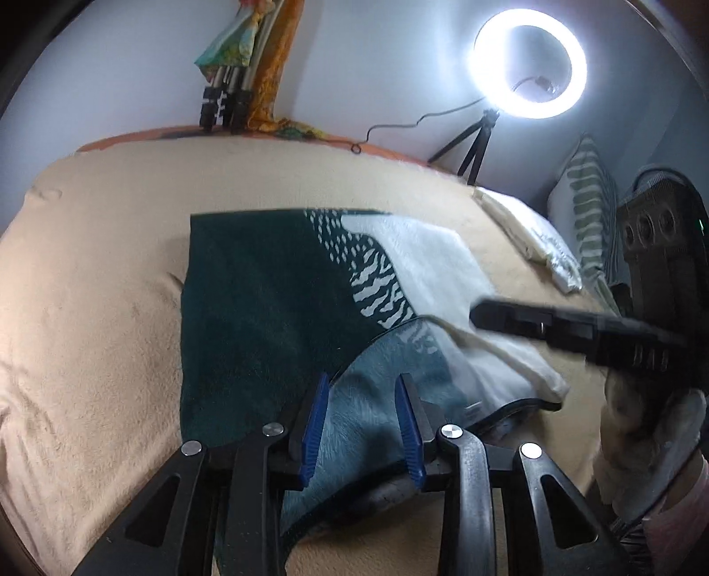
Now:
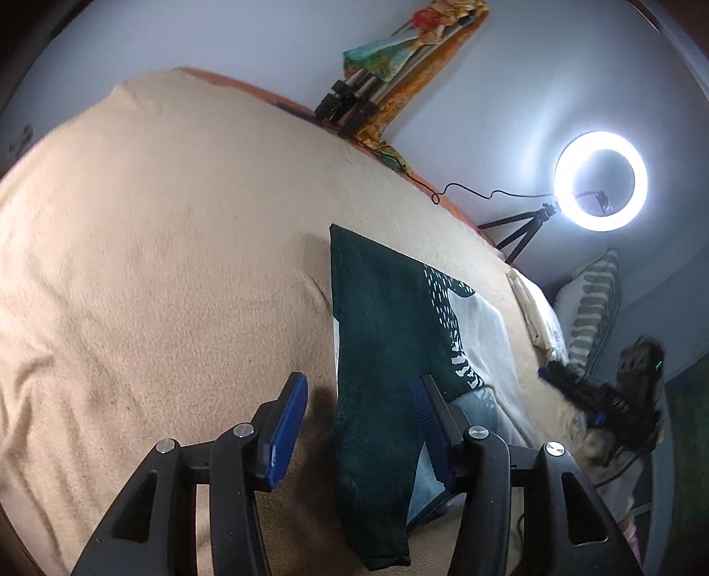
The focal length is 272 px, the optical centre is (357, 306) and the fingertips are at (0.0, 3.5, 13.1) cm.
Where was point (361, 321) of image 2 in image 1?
[220, 295]
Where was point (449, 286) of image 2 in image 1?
[344, 213]
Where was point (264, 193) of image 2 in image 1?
[136, 219]
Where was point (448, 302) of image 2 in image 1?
[343, 230]
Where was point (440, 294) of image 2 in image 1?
[329, 226]
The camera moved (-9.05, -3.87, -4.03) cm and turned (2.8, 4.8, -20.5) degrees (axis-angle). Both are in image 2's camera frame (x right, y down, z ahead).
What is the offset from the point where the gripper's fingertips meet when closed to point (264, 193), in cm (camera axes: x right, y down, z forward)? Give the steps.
Same point in image 1: (136, 219)
Lens distortion: too large to triangulate
Depth by eye ≈ 19.2 cm
Right of the camera ≈ -7.3 cm
Down from the camera ≈ -8.8 cm
From the fingertips = (right, down, depth) − fingertips = (-7.3, -8.8, 19.2) − (0.0, 3.5, 13.1) = (-7.3, -12.3, 6.1) cm
If I closed now, would that point be between the fingertips? no
